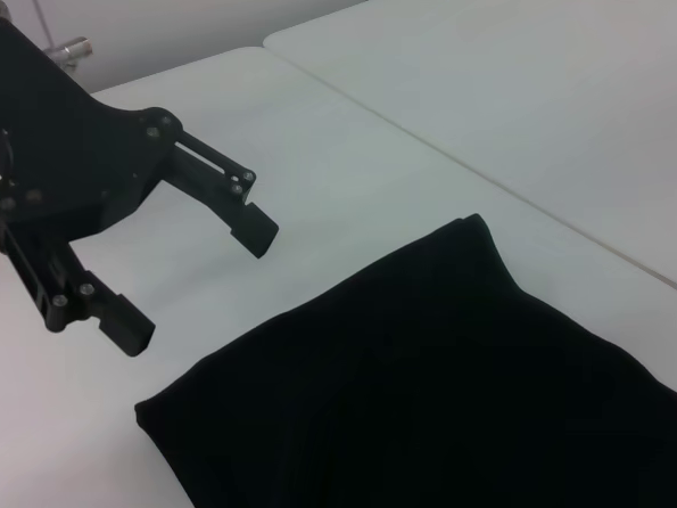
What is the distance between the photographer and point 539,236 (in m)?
0.485

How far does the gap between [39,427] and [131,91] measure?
0.453 meters

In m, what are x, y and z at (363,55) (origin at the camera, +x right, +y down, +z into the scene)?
(0.028, -0.220, 0.768)

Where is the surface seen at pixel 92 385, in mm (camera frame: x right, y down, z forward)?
(-148, 79, 422)

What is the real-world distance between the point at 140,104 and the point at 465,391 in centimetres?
49.8

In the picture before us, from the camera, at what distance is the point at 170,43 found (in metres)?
0.842

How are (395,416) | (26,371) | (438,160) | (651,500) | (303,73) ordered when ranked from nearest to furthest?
(651,500) < (395,416) < (26,371) < (438,160) < (303,73)

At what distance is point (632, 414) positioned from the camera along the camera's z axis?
355 millimetres

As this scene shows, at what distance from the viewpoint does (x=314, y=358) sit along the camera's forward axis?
1.356ft

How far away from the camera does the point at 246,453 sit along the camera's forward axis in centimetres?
36.2

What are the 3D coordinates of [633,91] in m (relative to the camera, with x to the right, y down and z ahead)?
(0.271, -0.149, 0.634)

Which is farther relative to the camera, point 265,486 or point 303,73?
point 303,73

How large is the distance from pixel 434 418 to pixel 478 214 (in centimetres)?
18.6

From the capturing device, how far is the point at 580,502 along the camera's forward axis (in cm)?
32.2

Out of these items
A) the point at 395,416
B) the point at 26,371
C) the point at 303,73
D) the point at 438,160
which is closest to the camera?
the point at 395,416

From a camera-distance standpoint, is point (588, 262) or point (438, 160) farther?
point (438, 160)

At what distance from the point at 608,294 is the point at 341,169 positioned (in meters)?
0.246

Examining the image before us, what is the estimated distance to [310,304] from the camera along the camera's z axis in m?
0.450

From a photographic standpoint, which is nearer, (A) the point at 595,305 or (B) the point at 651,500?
(B) the point at 651,500

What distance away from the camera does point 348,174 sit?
0.576m

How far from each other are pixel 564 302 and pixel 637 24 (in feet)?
1.512

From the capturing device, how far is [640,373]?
0.376 meters

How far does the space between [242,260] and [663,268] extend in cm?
28.5
